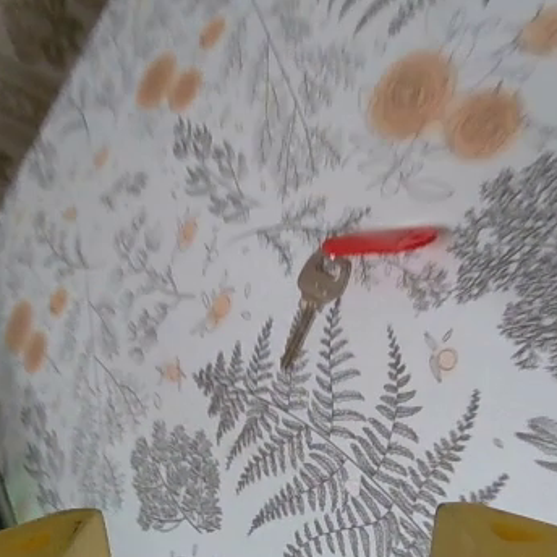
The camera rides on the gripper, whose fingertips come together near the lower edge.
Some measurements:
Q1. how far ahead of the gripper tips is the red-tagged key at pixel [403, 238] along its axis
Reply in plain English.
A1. The red-tagged key at pixel [403, 238] lies ahead of the gripper tips, along the gripper axis, by 15.3 cm.

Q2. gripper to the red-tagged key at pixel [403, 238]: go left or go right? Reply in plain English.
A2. In the photo, the red-tagged key at pixel [403, 238] is found to the right of the gripper.

